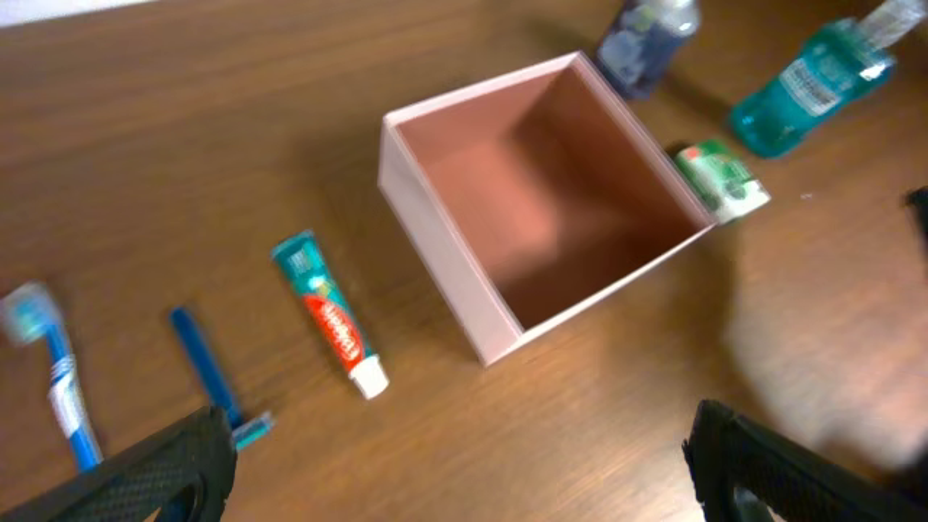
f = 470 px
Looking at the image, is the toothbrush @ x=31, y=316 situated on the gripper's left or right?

left

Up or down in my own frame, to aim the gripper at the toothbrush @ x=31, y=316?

down

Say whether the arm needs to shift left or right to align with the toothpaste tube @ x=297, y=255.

left

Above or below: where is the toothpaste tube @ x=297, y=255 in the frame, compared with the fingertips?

above

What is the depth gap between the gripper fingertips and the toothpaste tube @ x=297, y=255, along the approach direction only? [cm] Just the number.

26.8

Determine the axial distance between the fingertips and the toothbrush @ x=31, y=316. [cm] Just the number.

20.4

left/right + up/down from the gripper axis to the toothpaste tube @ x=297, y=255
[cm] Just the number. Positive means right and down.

-13.4, 8.9

